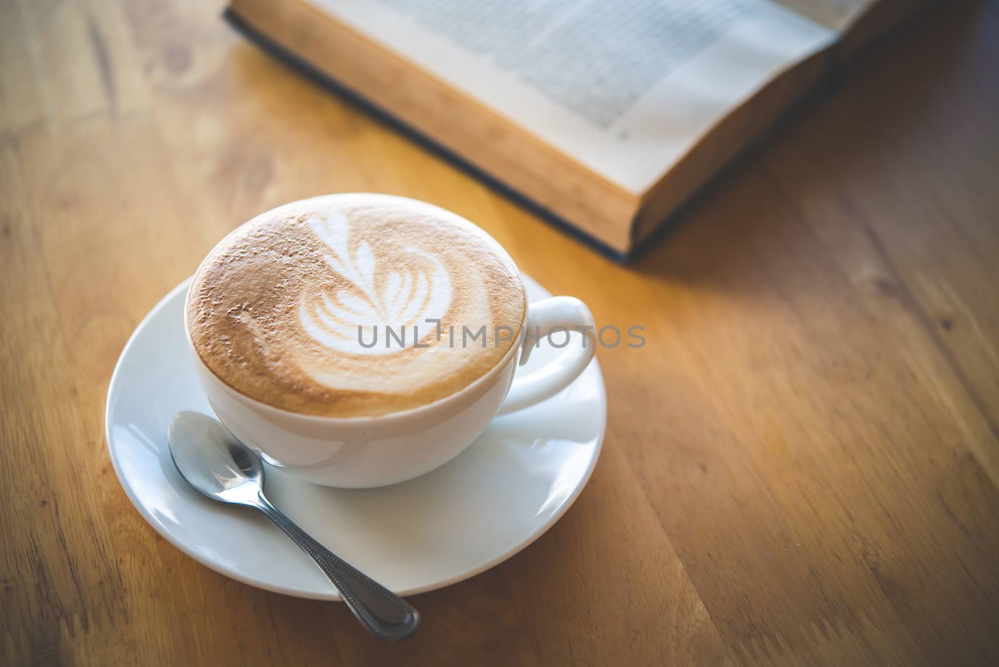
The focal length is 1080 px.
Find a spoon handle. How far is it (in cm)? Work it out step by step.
Location: (352, 583)
Endpoints: (260, 501), (409, 633)
Span in the image = √((409 − 260)² + (633 − 501)²) = 199 px
Real span ≈ 5.7 cm
Distance from the camera = focal length × real span / span in the image = 1080 × 5.7 / 199 = 30.9 cm
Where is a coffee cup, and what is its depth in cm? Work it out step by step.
Location: (347, 380)
Endpoints: (188, 331), (595, 343)
Span in the image = √((595 − 188)² + (343 − 331)²) = 407 px
Real span ≈ 12.3 cm
Distance from the camera = focal length × real span / span in the image = 1080 × 12.3 / 407 = 32.6 cm
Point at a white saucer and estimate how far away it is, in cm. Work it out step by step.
Location: (353, 520)
Endpoints: (113, 460), (572, 500)
Span in the image = √((572 − 113)² + (500 − 460)²) = 461 px
Real span ≈ 14.6 cm
Distance from the camera = focal length × real span / span in the image = 1080 × 14.6 / 461 = 34.2 cm
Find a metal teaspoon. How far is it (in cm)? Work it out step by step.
Location: (247, 488)
Endpoints: (171, 420), (409, 634)
Span in the image = √((409 − 171)² + (634 − 420)²) = 320 px
Real span ≈ 10.1 cm
Distance from the camera = focal length × real span / span in the image = 1080 × 10.1 / 320 = 34.1 cm
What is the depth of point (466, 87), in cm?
45.9
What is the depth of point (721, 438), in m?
0.394
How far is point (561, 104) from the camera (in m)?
0.457
